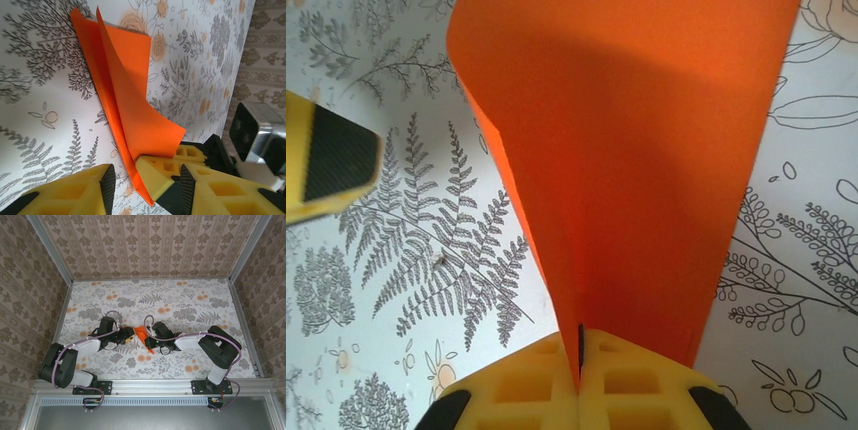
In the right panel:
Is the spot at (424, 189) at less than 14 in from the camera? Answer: Yes
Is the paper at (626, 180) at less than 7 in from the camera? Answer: Yes
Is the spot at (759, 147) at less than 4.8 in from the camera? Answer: Yes
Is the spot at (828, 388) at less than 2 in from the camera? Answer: No
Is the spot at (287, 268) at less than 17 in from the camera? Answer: Yes
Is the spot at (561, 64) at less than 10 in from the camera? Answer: Yes
